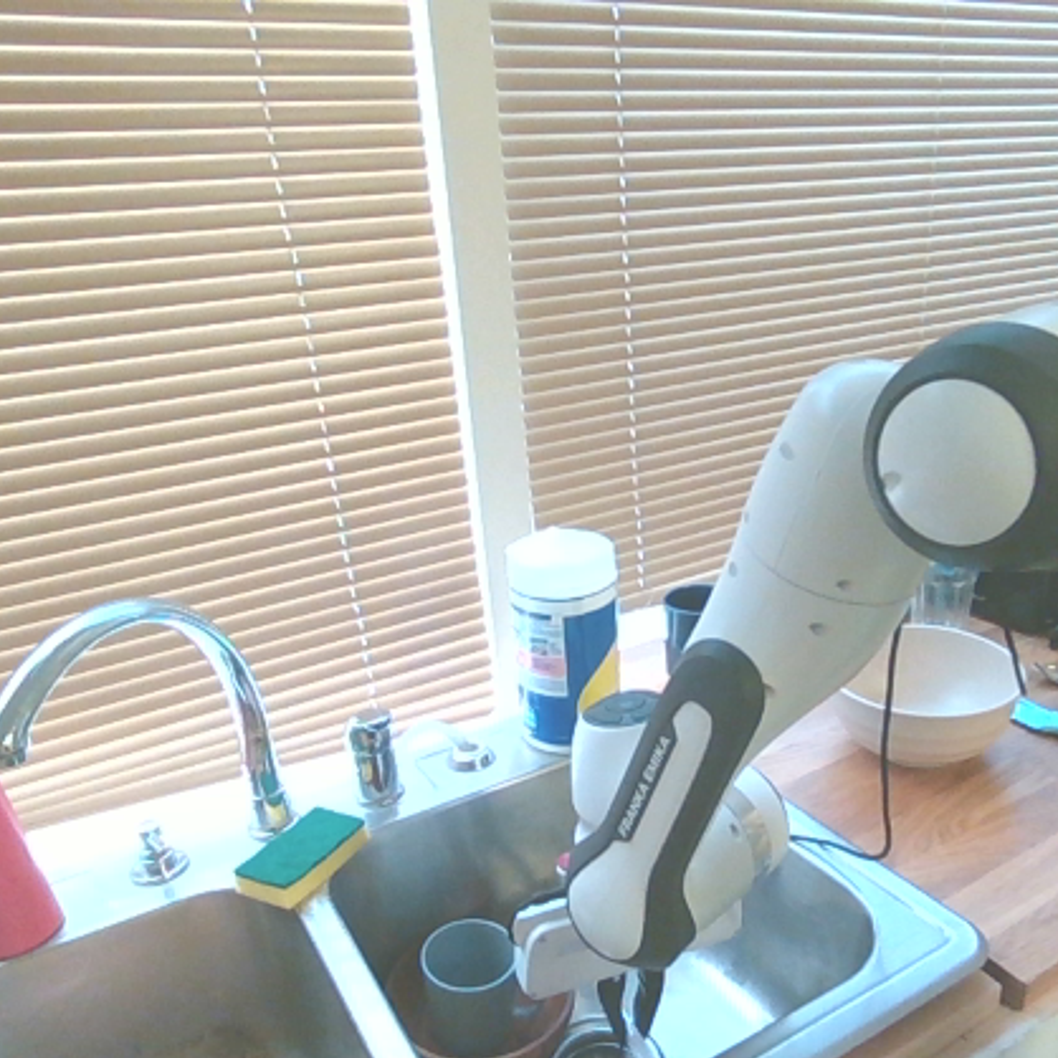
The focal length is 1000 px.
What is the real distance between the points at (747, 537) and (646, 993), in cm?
48.2
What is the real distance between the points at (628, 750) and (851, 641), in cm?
22.4
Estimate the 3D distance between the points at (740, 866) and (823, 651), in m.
0.196
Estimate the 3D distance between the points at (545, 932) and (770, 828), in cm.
21.3
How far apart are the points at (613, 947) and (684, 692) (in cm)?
19.0
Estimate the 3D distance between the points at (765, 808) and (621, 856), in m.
0.130
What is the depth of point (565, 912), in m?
0.810
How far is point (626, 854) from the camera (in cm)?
63.4
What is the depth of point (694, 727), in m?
0.584
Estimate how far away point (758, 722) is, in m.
0.571
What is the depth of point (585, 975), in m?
0.830
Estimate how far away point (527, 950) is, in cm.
79.9
